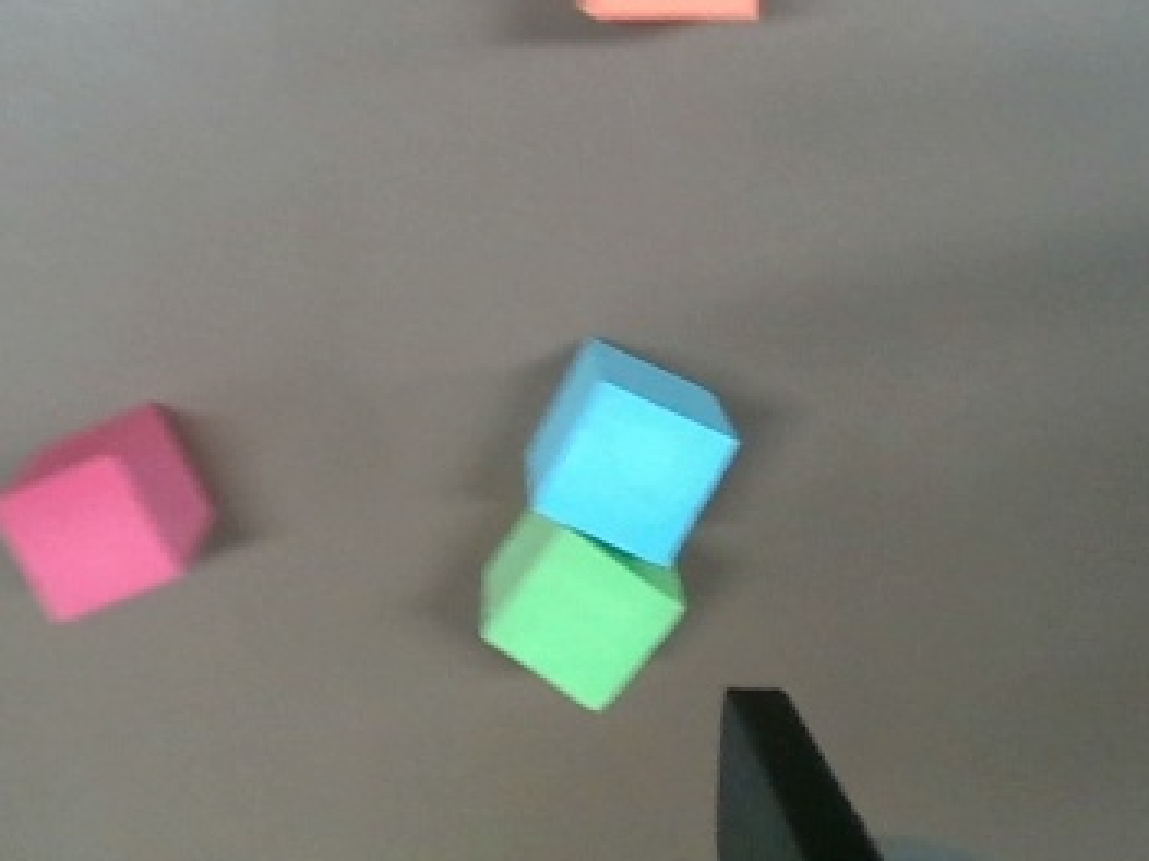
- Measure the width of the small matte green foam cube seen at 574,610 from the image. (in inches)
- 3.0 in
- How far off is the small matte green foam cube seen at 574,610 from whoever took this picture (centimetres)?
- 50.5 cm
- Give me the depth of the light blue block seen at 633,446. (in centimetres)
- 49.0 cm
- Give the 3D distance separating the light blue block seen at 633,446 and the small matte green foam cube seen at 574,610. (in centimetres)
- 7.2 cm
